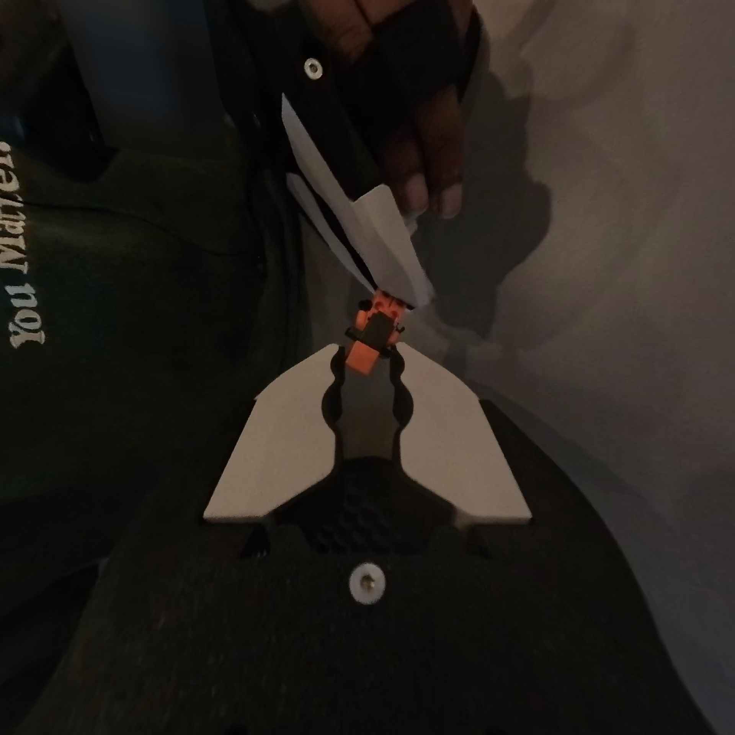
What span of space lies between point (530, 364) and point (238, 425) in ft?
0.49

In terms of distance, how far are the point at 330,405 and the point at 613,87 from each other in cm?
18.8

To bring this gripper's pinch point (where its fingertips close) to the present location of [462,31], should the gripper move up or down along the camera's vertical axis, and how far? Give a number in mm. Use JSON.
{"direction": "up", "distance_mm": 126}

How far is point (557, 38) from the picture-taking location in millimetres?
151

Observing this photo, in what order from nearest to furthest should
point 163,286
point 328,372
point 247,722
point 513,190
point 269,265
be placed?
point 247,722 < point 328,372 < point 513,190 < point 163,286 < point 269,265

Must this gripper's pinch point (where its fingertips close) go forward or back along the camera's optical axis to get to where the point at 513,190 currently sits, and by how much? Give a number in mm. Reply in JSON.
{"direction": "forward", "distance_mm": 23}

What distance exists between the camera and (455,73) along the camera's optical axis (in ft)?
0.33

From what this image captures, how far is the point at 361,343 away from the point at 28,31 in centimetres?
14.2

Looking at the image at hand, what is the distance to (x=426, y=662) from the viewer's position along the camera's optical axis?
4.2 cm

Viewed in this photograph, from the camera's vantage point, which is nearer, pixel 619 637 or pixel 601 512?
pixel 619 637

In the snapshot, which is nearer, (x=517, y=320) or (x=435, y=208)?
(x=435, y=208)

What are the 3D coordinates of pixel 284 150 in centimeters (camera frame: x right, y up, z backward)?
(-3.8, 9.9, -14.1)

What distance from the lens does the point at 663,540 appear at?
0.440 feet

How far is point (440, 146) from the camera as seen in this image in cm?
11.4

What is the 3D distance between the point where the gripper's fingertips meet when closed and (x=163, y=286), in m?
0.16

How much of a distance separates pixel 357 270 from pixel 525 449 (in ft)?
0.37

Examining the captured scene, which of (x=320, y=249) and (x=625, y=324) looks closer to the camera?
(x=625, y=324)

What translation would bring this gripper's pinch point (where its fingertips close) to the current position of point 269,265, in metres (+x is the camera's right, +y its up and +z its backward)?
(-0.084, 0.079, -0.121)

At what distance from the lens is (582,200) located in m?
0.15

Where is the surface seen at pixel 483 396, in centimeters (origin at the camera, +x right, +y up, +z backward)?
(6.9, -1.7, -18.3)

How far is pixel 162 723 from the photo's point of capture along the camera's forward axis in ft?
0.12

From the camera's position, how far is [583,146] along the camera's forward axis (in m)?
0.15

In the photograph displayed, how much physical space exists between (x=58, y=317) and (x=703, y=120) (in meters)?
0.32

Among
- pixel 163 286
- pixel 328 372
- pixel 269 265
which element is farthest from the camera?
pixel 269 265

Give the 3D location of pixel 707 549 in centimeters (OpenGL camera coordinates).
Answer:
(13.8, -7.4, -12.5)

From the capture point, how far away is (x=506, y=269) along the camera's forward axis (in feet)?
0.56
